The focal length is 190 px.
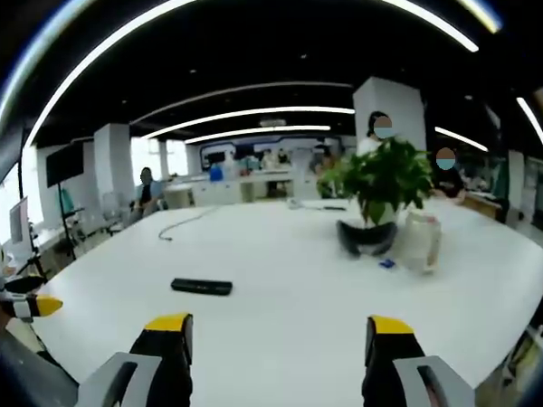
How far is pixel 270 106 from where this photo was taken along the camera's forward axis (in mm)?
4283

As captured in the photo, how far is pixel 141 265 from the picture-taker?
47.2cm

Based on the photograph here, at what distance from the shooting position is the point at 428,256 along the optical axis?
31.6 centimetres

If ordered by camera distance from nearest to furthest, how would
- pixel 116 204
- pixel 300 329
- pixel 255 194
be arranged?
1. pixel 300 329
2. pixel 116 204
3. pixel 255 194

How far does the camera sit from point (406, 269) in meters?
0.361

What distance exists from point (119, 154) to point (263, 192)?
11.010 ft

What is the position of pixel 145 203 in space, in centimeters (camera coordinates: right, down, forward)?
(-184.8, -4.4, 237.5)

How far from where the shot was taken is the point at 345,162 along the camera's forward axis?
0.606 m

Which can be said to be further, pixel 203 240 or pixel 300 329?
pixel 203 240

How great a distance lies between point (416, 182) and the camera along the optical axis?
383mm

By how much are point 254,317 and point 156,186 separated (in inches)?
114.24

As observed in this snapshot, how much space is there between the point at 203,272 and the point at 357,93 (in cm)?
375.7

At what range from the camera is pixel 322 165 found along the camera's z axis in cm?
287.4

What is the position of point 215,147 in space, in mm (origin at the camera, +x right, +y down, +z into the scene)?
(-1662, -1694, 5427)

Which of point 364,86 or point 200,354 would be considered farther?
point 364,86

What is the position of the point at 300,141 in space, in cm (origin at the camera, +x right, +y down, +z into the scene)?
(79.8, -173.5, 509.2)

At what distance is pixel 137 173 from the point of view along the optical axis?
3.624 meters

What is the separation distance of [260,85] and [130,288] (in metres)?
3.786

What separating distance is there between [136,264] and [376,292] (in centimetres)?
67.0

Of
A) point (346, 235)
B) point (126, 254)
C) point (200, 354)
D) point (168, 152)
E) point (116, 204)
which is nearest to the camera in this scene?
point (200, 354)

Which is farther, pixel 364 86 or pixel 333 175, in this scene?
pixel 364 86

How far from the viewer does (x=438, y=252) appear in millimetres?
315

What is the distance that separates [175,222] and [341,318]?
2.931ft
